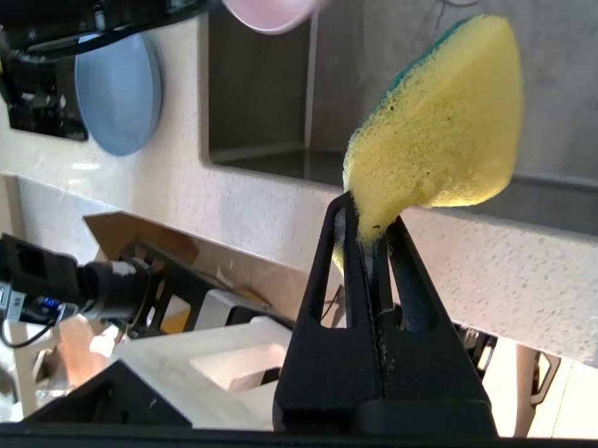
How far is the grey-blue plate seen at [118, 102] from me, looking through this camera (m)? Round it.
0.61
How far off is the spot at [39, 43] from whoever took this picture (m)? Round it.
0.29
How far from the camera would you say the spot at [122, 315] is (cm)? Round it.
63
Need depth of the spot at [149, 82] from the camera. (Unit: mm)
557
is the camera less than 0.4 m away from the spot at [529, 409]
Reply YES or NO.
NO.
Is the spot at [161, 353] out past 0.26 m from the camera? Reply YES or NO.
YES.
